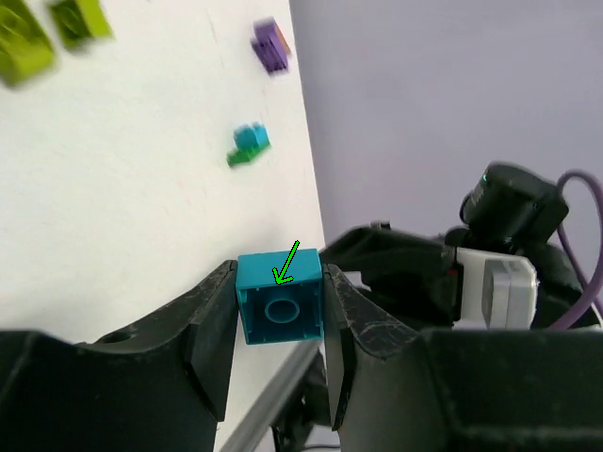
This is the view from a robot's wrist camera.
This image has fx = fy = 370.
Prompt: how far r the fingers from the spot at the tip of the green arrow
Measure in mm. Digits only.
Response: 17

